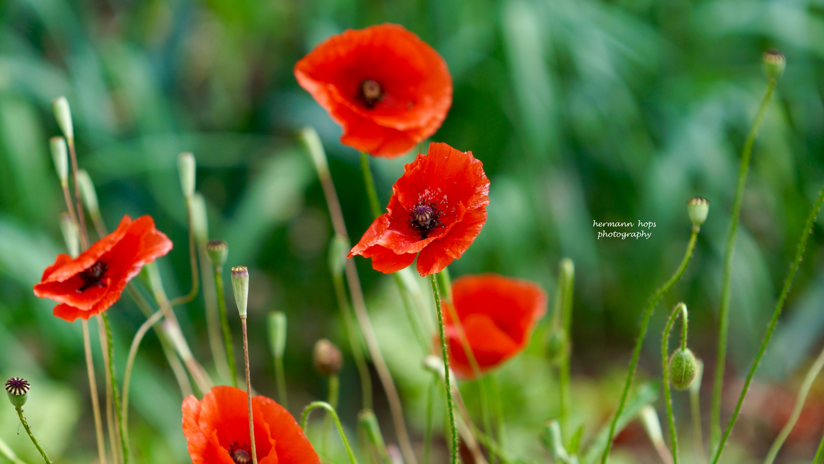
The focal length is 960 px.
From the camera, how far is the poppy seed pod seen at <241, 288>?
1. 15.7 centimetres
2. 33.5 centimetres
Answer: 2
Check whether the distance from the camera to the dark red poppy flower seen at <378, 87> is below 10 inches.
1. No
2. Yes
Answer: 1
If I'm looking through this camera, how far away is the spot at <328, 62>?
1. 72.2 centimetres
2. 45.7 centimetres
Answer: 2
